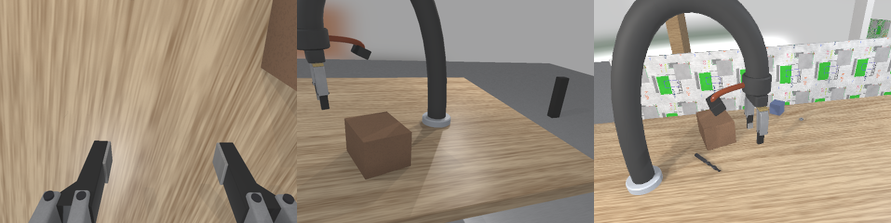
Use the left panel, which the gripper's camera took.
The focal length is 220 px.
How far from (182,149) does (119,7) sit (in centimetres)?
16.5

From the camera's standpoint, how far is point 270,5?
180 mm

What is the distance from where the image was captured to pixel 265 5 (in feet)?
0.59

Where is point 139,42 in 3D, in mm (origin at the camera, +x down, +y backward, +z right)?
(-63, -194, -9)

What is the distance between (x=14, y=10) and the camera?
18.0 cm

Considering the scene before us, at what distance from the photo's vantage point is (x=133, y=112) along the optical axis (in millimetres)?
230

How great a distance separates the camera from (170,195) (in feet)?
0.96

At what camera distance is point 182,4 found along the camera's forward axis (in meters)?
0.18

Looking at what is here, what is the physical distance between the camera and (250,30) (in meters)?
0.19

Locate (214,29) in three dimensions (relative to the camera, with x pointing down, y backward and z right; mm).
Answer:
(-73, -189, 59)

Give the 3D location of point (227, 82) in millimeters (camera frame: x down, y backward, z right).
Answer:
(-29, -215, 79)

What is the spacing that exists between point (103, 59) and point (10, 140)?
0.478ft

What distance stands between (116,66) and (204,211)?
0.772ft

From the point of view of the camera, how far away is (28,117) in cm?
23.1

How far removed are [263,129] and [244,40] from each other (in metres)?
0.11

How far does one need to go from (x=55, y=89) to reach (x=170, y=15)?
0.431 feet

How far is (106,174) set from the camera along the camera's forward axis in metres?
0.13
